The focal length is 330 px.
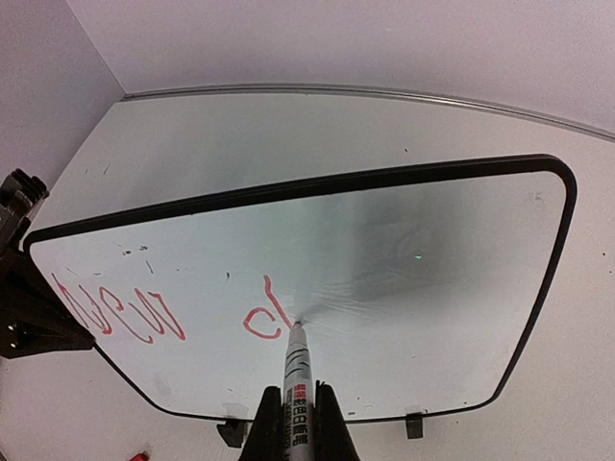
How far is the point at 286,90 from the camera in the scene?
0.52 metres

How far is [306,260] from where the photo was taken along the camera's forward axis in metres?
0.14

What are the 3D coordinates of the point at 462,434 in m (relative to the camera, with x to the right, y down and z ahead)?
(0.140, 0.173, 0.225)

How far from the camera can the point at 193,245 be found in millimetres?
143

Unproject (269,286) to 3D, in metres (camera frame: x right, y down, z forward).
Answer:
(-0.014, 0.025, 0.152)

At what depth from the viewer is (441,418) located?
9.34 inches

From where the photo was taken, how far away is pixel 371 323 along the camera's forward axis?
0.16 meters

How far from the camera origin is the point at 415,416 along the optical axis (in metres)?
0.23

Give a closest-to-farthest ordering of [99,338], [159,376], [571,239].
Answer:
[99,338]
[159,376]
[571,239]

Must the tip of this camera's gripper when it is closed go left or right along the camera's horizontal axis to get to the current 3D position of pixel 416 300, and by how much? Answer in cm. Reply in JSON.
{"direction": "right", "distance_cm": 5.3}

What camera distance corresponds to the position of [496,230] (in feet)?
0.40

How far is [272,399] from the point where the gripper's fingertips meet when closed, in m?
0.02

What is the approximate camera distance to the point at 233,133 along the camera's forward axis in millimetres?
482

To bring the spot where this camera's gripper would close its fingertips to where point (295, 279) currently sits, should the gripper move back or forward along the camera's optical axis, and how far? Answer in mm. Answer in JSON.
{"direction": "forward", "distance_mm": 54}

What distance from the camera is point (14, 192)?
13.5 cm

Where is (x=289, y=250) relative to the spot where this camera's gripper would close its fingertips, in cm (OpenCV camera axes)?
(-0.7, -4.4, 4.5)

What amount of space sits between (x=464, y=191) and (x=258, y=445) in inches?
4.22

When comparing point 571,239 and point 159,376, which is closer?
point 159,376

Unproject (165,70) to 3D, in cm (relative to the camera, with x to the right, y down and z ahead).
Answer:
(-27.7, -33.5, 59.0)

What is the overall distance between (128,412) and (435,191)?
367 mm

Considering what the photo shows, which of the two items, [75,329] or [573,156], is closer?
[75,329]

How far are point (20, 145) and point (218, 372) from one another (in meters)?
0.62

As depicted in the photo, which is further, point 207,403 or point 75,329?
point 207,403

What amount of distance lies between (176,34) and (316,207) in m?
0.56

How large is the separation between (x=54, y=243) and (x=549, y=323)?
40.1cm

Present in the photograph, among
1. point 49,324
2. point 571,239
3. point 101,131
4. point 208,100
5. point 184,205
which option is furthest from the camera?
point 101,131

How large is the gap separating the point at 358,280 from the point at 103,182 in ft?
1.72
